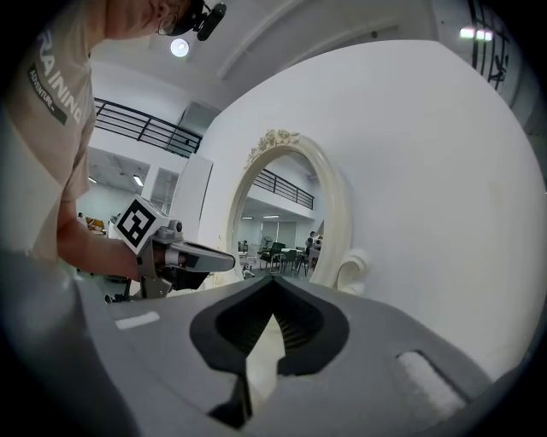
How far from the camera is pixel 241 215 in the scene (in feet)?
1.941

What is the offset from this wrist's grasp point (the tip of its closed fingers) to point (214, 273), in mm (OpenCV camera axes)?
(-286, 248, 473)

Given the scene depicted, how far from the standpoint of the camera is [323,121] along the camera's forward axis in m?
0.356

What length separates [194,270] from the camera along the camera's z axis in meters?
0.162

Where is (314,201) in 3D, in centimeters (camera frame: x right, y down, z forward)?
(10.5, -3.2, 32.1)

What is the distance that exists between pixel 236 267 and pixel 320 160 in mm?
510

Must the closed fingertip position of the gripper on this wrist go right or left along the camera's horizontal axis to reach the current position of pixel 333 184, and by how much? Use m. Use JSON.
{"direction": "right", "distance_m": 0.133}

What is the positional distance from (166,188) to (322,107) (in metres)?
4.591

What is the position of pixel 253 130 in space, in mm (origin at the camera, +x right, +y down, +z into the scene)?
(-126, -514, 715)

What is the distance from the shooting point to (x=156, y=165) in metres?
2.148

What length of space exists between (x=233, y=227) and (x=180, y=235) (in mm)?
378

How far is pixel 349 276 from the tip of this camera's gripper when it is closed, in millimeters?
186

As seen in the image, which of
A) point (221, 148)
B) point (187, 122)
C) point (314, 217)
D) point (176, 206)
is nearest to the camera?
point (314, 217)

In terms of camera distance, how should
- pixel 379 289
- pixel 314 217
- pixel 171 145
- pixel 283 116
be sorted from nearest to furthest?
1. pixel 379 289
2. pixel 314 217
3. pixel 283 116
4. pixel 171 145

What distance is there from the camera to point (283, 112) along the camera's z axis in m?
0.529

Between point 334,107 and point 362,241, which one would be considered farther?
point 334,107

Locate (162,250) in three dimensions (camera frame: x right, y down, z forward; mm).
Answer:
(-159, 54, 149)

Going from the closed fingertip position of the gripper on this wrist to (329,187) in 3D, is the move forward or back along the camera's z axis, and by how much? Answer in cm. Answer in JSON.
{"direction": "forward", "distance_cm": 15.5}

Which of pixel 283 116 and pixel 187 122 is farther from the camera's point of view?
pixel 187 122

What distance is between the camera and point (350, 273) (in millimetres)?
202

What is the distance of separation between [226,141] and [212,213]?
717mm

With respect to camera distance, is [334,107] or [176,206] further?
[176,206]

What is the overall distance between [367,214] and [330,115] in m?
0.337

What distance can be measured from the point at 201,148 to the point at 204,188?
1.938 metres

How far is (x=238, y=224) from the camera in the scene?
59.2 centimetres

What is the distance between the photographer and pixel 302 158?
373 millimetres

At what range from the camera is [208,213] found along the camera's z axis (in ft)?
3.190
